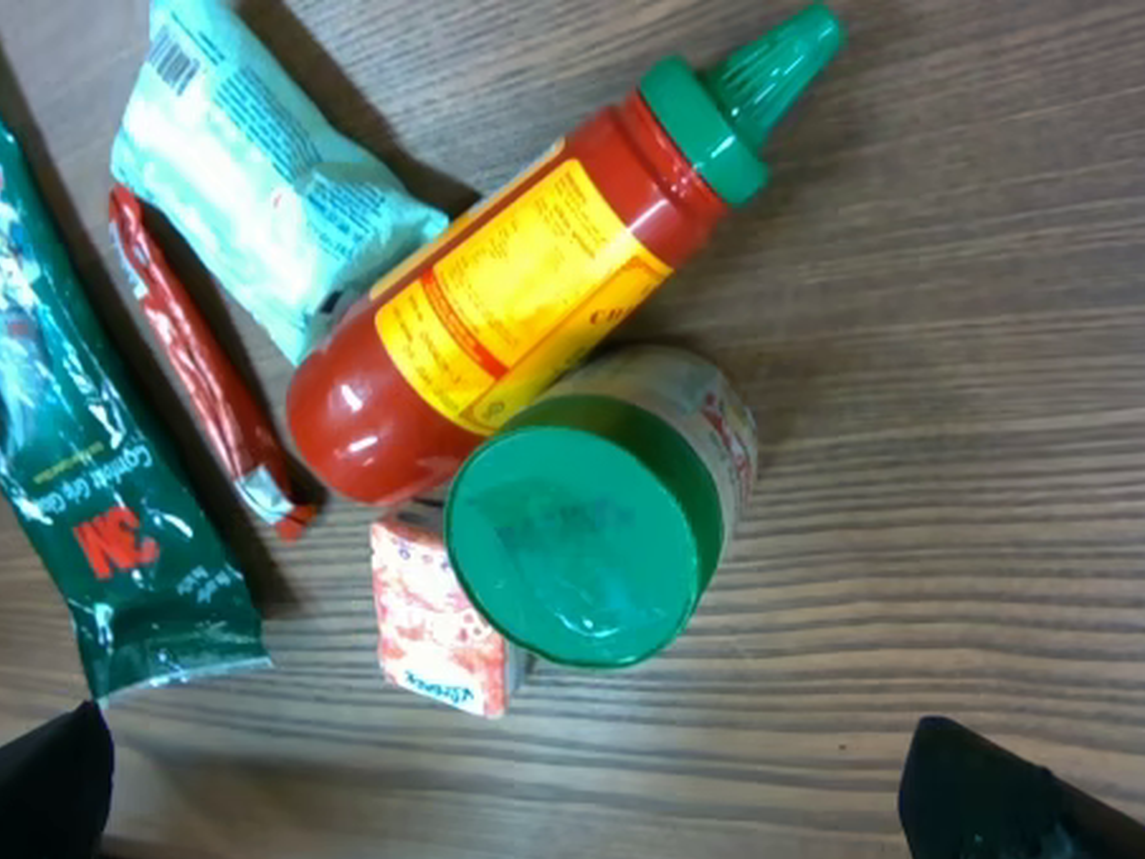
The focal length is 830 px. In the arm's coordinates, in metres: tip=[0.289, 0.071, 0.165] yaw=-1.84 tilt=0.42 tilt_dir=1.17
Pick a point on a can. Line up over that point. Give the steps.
Can: at (601, 492)
Spot straight below the gripper: (718, 419)
Error right in the image ≈ -0.019 m
Error up in the image ≈ -0.009 m
Image right, in the arm's axes = (cos(yaw), sin(yaw)) = (cos(-1.84), sin(-1.84)) = (-0.266, -0.964)
Image up, in the arm's axes = (-sin(yaw), cos(yaw)) = (0.964, -0.266)
Move = error right × image right + error up × image up = -0.019 × (-0.266, -0.964) + (-0.009) × (0.964, -0.266) = (-0.004, 0.021) m
Target = tip + move = (0.289, 0.071) + (-0.004, 0.021) = (0.285, 0.092) m
Length of the move = √((-0.004)² + 0.021²) = 0.021 m
Lined up to begin with (within 0.02 m)? 0.021 ≥ 0.02, so no
